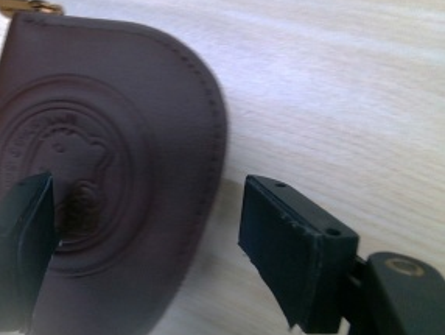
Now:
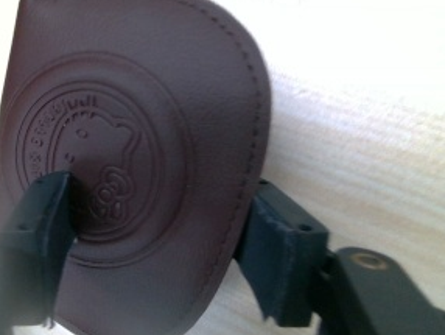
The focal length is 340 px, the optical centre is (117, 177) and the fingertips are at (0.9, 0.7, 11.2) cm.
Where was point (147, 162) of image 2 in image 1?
[118, 179]
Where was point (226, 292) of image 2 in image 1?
[185, 295]
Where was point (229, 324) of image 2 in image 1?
[189, 325]
